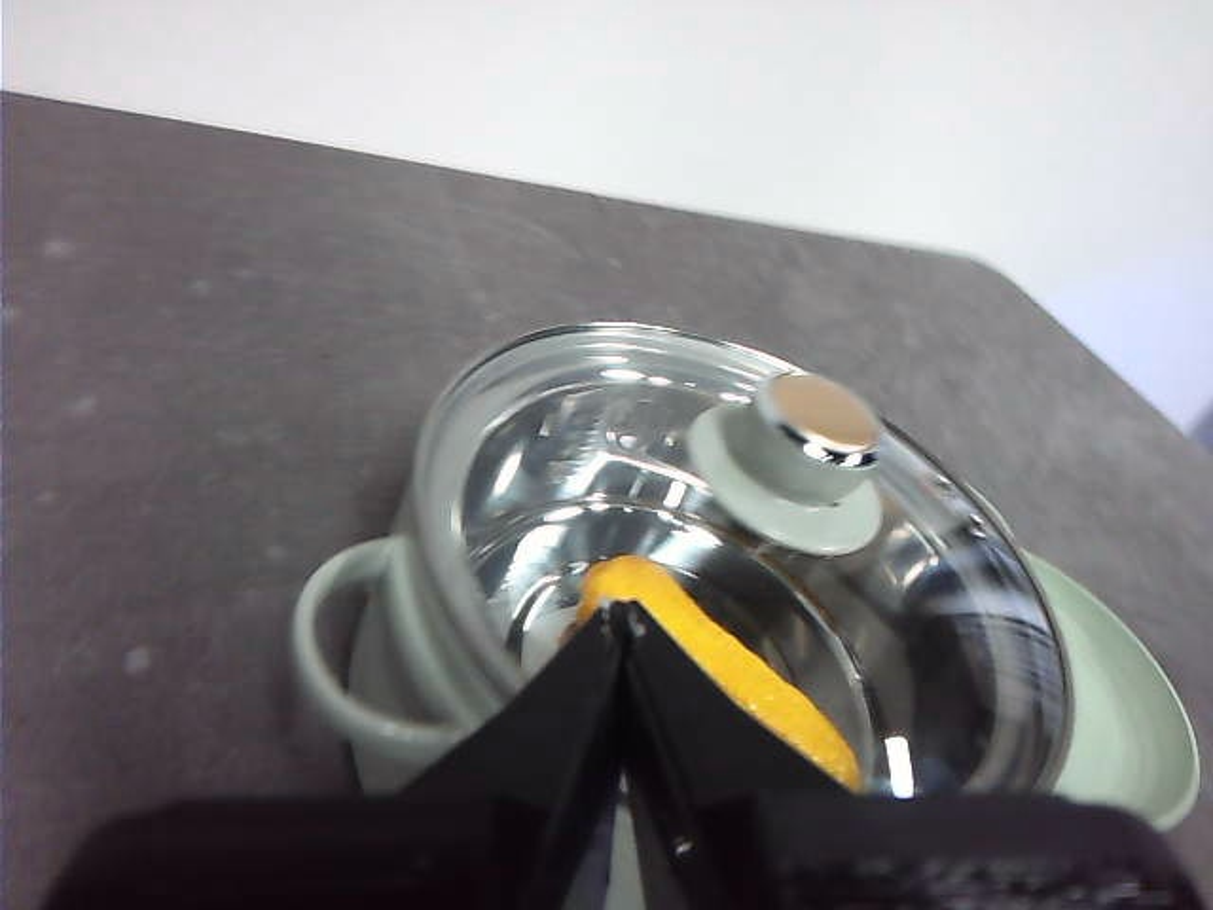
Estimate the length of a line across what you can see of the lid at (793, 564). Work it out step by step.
Physical span ≈ 24.5 cm
Edges: (418, 462), (1054, 635)
Apparent span = sqrt((1054 - 418)^2 + (635 - 462)^2) = 659 px
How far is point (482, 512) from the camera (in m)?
0.321
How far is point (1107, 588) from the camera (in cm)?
62.2
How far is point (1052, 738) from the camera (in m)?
0.298
